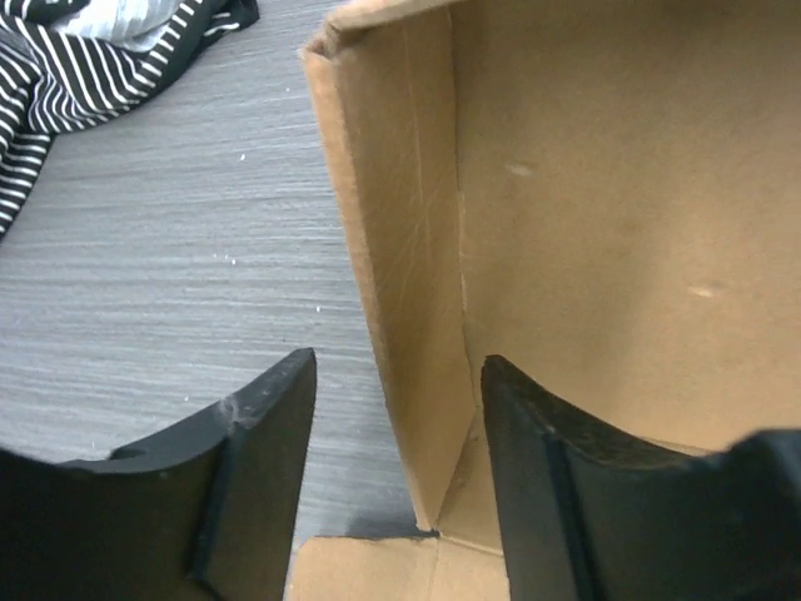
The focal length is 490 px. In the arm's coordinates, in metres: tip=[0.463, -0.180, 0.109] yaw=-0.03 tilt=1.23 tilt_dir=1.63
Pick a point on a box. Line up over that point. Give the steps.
Box: at (566, 175)
Where the gripper would land: (394, 358)
Offset right in the picture ≈ 0.054 m
Offset up in the picture ≈ 0.053 m
Picture right, in the arm's axes = (cos(yaw), sin(yaw)) = (cos(-0.03), sin(-0.03)) = (1.000, -0.030)
Picture up, in the arm's axes = (-sin(yaw), cos(yaw)) = (0.030, 1.000)
Move = offset right × picture right + offset up × picture up = 0.054 × (1.000, -0.030) + 0.053 × (0.030, 1.000) = (0.056, 0.051) m
Goal = tip + move = (0.463, -0.180) + (0.056, 0.051) = (0.519, -0.129) m
Distance to move = √(0.056² + 0.051²) = 0.076 m
Lined up before the move (within 0.02 m)? 0.076 ≥ 0.02, so no
